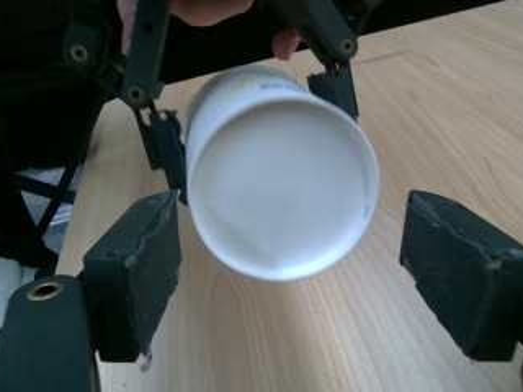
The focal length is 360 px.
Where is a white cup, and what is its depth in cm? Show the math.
Pixel: (283, 180)
Edge pixels: (219, 258), (321, 100)
Size in the image = √((321 − 219)² + (258 − 100)²) = 188 px
True size ≈ 5.2 cm
Distance from the camera = focal length × true size ÷ size in the image = 360 × 5.2 ÷ 188 = 10.0 cm
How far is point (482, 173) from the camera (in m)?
0.27
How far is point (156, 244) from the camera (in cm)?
7.9
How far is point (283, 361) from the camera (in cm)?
19.8
